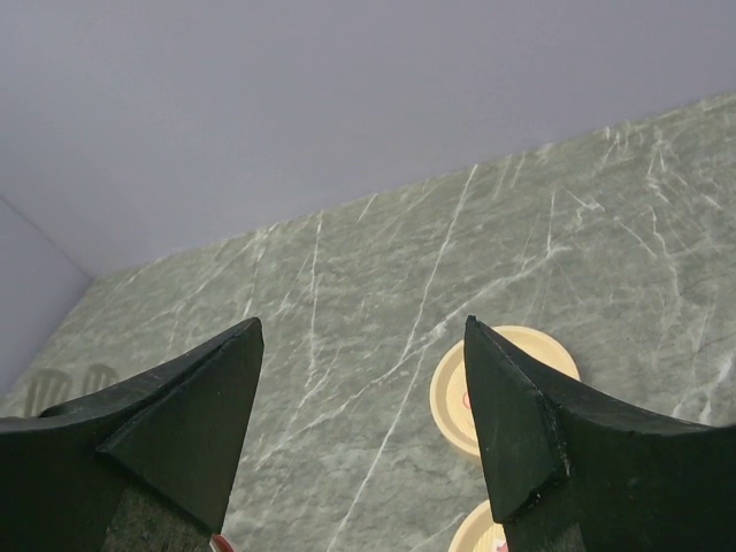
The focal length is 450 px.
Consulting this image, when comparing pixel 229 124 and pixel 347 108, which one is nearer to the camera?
pixel 347 108

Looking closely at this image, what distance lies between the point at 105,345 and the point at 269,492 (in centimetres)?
45.4

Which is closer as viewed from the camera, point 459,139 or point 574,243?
point 574,243

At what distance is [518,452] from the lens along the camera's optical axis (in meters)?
0.089

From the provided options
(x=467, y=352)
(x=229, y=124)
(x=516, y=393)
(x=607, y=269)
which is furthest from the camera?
(x=229, y=124)

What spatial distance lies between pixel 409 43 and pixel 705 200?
1.149ft

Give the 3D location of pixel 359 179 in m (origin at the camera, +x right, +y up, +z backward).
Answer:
(-0.026, 0.137, -0.663)

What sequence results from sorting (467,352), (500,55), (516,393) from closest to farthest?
(516,393) → (467,352) → (500,55)

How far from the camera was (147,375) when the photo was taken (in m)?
0.096

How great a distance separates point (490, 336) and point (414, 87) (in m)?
0.502

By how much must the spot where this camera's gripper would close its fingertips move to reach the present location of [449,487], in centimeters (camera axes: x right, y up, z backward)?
(5.9, -13.9, -18.3)

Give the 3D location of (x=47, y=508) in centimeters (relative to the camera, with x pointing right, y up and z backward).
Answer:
(-4.3, -3.0, -5.8)

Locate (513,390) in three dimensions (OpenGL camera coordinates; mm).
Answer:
(28, -24, -92)

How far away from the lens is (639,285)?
1.248 ft

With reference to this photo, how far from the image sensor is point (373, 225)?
0.612 metres

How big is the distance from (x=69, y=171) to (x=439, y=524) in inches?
30.83

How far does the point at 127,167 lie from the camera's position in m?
0.719

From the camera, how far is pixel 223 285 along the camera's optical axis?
2.198 ft

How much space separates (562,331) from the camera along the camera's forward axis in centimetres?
38.1

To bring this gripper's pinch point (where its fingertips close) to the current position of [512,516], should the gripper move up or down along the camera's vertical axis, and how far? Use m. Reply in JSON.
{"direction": "down", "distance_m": 0.032}

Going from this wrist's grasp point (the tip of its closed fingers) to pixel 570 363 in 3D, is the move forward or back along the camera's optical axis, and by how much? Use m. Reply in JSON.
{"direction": "forward", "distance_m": 0.190}

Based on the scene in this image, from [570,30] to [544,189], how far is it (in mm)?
171

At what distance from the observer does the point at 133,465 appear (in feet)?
0.237

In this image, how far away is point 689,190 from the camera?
0.428 m

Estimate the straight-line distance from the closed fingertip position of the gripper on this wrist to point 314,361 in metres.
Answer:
0.345

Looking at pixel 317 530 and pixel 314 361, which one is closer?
pixel 317 530

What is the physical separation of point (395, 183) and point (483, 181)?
0.135 metres
